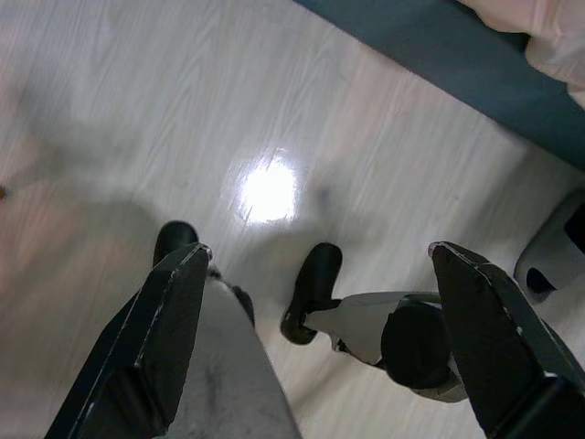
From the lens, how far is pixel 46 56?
20.29 inches

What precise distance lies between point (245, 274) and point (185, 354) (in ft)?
1.78

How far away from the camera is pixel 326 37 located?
60.2cm

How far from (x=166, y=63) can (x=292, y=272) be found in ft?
1.26

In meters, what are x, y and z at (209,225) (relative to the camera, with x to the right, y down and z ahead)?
(-0.137, 0.013, 0.598)

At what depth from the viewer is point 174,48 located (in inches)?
21.71

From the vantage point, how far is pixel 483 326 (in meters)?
0.08

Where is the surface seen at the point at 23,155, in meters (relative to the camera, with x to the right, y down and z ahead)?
(-0.383, -0.086, 0.522)

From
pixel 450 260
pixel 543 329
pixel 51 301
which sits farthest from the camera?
pixel 51 301

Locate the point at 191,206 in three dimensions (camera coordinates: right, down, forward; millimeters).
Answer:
(-163, -18, 587)

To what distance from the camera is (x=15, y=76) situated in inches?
20.04

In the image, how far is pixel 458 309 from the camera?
0.09 metres

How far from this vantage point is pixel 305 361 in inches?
26.50

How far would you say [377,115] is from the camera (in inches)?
25.26

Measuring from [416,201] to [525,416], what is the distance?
643mm

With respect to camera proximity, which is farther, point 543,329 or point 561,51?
point 561,51

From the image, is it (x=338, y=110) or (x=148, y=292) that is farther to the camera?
(x=338, y=110)

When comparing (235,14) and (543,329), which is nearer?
(543,329)

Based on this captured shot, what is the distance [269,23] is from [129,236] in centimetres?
39.4

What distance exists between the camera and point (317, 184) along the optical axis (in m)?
0.63

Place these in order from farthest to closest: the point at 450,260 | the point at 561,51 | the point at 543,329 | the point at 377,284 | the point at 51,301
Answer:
the point at 377,284, the point at 51,301, the point at 561,51, the point at 450,260, the point at 543,329

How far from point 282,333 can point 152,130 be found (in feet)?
1.30

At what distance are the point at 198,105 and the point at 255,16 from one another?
162 mm
